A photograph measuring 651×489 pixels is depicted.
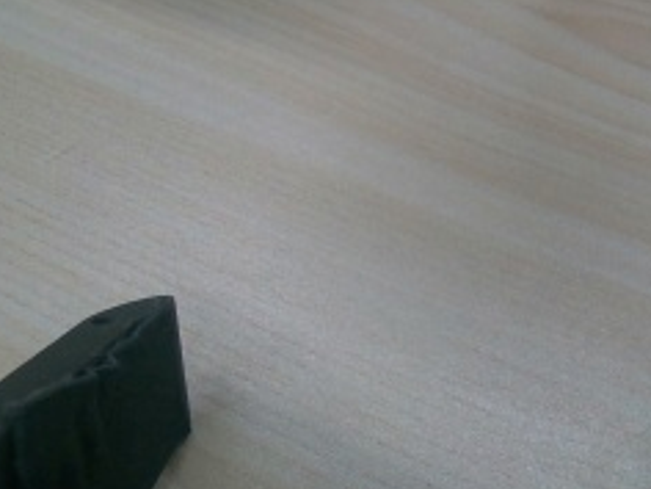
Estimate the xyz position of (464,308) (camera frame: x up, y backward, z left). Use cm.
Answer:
(-1.1, -10.5, -2.5)

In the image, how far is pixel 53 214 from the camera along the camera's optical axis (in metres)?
0.13

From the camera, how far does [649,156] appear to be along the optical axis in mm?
115

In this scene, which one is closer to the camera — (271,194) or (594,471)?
(594,471)

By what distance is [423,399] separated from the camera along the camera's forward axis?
98 mm

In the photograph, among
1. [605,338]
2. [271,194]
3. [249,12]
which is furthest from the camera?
[249,12]

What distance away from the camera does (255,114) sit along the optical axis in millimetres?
134

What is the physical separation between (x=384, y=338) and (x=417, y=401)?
0.01 meters

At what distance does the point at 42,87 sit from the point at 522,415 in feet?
0.41

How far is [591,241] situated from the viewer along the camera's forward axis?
10.8cm

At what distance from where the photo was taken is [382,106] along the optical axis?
0.428 feet

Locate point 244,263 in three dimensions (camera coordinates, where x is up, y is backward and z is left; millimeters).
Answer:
(-4, -116, 15)

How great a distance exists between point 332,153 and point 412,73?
28 mm

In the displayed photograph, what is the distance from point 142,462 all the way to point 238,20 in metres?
0.11

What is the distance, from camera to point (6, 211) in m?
0.13

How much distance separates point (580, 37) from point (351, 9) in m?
0.05

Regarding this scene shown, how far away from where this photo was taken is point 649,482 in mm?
86

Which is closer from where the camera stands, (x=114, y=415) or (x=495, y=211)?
(x=114, y=415)

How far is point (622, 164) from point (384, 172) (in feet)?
0.16

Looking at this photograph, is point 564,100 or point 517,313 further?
point 564,100

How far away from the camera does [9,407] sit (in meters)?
0.06

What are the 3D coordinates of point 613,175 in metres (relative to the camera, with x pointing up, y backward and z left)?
(0.014, -0.114, -0.058)

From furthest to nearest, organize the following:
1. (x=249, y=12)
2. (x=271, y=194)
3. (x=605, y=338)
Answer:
(x=249, y=12) → (x=271, y=194) → (x=605, y=338)
